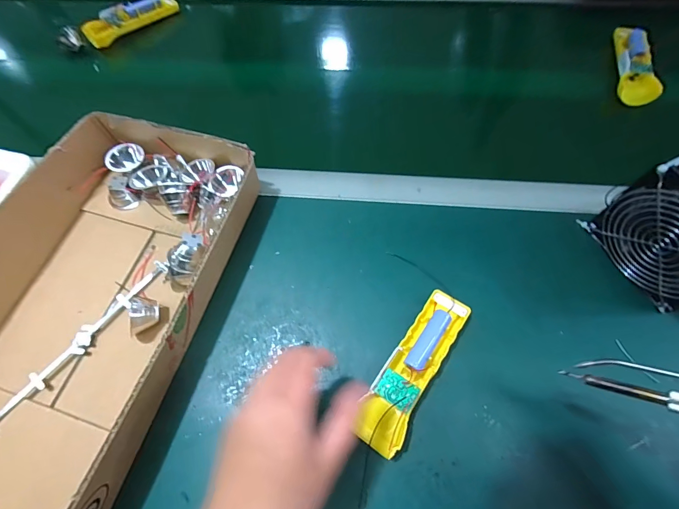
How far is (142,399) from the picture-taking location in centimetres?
30.6

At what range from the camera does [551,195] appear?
17.25 inches

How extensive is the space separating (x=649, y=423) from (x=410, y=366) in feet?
0.721

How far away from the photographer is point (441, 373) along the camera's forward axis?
339 millimetres

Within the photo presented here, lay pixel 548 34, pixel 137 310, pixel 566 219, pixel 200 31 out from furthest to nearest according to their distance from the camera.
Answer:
pixel 200 31, pixel 548 34, pixel 566 219, pixel 137 310

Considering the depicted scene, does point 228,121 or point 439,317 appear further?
point 228,121

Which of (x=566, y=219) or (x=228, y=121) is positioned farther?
(x=228, y=121)

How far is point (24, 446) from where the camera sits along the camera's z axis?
1.093 feet

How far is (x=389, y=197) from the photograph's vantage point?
440mm

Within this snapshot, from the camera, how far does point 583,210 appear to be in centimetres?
40.4

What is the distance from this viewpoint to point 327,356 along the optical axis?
251 millimetres

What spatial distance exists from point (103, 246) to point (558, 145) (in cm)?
88.5

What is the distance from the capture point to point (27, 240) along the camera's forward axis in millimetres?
399

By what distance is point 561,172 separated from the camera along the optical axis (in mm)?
765

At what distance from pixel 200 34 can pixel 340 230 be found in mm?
877

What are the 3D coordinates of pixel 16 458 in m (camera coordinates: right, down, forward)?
(-0.298, 0.189, 0.329)

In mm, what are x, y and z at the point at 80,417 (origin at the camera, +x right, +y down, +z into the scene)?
(-251, 159, 343)

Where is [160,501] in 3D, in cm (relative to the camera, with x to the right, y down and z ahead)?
(-16.3, 22.5, 31.9)

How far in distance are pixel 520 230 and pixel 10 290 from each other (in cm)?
58.7

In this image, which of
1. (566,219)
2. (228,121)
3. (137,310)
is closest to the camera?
(137,310)

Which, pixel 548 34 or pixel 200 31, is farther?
pixel 200 31

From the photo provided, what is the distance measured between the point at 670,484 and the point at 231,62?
4.129 feet

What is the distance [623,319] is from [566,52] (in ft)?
1.969
